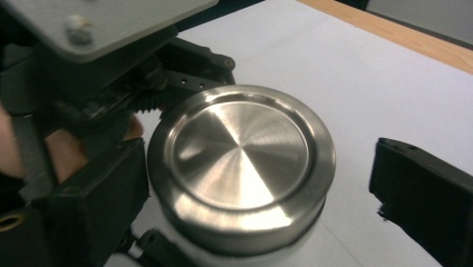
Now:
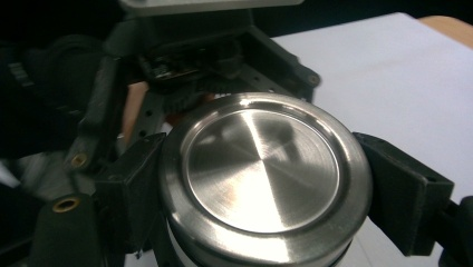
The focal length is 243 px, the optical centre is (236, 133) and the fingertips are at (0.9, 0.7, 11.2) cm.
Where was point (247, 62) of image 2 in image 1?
[167, 68]
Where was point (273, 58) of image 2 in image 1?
[190, 55]
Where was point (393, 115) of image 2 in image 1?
[300, 84]
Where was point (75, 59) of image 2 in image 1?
out of view
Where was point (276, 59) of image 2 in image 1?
[192, 56]
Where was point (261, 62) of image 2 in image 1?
[179, 63]
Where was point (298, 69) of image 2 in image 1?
[213, 58]
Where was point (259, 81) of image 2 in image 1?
[187, 81]
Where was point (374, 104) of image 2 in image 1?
[283, 77]
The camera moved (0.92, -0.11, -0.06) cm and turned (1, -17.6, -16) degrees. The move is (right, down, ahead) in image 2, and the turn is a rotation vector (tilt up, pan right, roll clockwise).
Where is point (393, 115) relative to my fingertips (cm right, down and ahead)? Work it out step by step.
Same point in image 1: (300, 84)
Lens distortion: small
Corrected for the turn = (300, 84) rotated by (-1, 17.6, 16) degrees = (402, 115)
Disparity in x = 402 - 393 = 9 px, too small to triangulate
Depth ~ 29.4 cm
Right of the camera ~ 19.2 cm
Down from the camera ~ -2.2 cm
From the fingertips = (right, down, depth) - fingertips = (19.2, -2.2, 29.4) - (0.9, 0.7, 11.2) = (18.3, -2.9, 18.2) cm
Is that point where the fingertips would close? no
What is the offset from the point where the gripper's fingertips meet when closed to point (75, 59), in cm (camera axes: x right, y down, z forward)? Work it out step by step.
Same point in image 1: out of view, so can't triangulate
Depth ~ 20.5 cm
Right of the camera = (x - centre x) * depth / focal length = (75 - 236) * 20.5 / 243 = -13.6 cm
Down from the camera = (y - centre y) * depth / focal length = (59 - 133) * 20.5 / 243 = -6.2 cm
From the fingertips = (right, down, depth) - fingertips = (-13.6, -6.2, 20.5) - (0.9, 0.7, 11.2) = (-14.5, -6.9, 9.3) cm
Is that point where the fingertips would close? no
